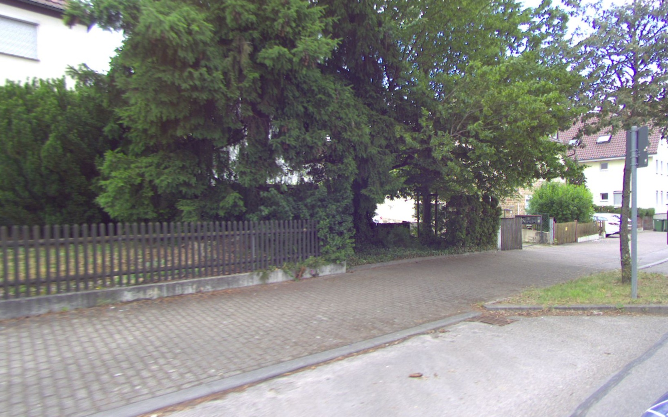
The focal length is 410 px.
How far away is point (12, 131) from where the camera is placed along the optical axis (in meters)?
7.87

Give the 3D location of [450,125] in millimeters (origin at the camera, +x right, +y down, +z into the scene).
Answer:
(2799, -1921, 9783)

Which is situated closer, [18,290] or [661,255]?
[18,290]

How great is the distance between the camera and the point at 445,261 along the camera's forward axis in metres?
11.0

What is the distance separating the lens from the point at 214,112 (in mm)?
7218

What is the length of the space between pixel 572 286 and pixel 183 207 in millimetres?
7558

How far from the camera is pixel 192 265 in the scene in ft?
22.2

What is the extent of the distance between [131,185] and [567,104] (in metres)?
8.31

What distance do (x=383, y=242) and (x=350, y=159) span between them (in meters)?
3.88

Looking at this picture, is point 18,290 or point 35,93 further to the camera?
point 35,93

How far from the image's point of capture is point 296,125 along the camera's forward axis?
25.7 ft

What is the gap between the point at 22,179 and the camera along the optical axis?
867cm

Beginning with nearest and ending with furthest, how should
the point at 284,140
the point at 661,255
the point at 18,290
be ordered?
the point at 18,290
the point at 284,140
the point at 661,255

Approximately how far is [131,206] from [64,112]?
8.45 feet

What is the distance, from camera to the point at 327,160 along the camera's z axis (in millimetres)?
9012

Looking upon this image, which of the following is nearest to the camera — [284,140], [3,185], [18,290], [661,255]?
[18,290]

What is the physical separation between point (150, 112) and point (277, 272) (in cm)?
361

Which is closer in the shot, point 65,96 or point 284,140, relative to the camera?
point 284,140

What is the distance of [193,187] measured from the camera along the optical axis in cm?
796

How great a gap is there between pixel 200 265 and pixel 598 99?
7.76 meters

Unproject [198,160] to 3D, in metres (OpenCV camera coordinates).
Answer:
(-2.73, -0.94, 8.16)

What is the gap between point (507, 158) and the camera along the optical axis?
36.1 feet

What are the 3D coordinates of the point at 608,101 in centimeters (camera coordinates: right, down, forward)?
(508, -191, 752)
